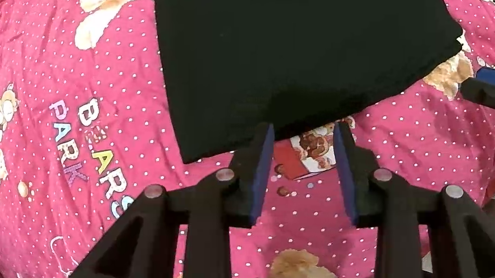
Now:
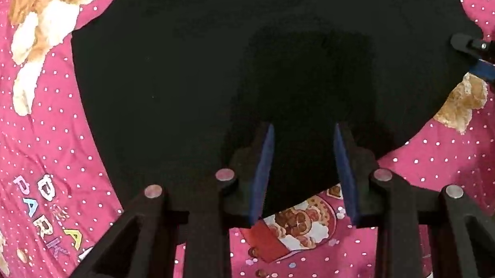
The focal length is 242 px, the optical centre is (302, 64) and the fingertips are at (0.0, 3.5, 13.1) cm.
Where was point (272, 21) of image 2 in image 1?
[312, 4]
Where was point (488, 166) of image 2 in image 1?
[481, 141]
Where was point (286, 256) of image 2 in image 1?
[306, 175]
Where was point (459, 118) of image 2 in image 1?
[446, 88]
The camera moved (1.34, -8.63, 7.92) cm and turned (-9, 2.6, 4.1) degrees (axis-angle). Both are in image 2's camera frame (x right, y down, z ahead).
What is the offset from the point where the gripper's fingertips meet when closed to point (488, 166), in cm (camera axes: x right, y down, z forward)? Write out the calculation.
In image 1: (481, 141)
Lens distortion: too large to triangulate
Estimated depth ~ 20.0 cm
Right of the camera ~ 21.6 cm
Down from the camera ~ 11.9 cm
From the fingertips = (right, down, depth) - fingertips = (21.6, 11.9, 20.0) - (0.0, 3.5, 13.1) = (21.6, 8.4, 6.9) cm
Between the fingers? no
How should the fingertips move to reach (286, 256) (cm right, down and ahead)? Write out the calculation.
In image 1: (306, 175)
Lens distortion: too large to triangulate
Estimated depth ~ 15.6 cm
Right of the camera ~ -1.3 cm
Down from the camera ~ 16.1 cm
From the fingertips = (right, down, depth) - fingertips = (-1.3, 16.1, 15.6) - (0.0, 3.5, 13.1) = (-1.3, 12.6, 2.5) cm
Between the fingers? no
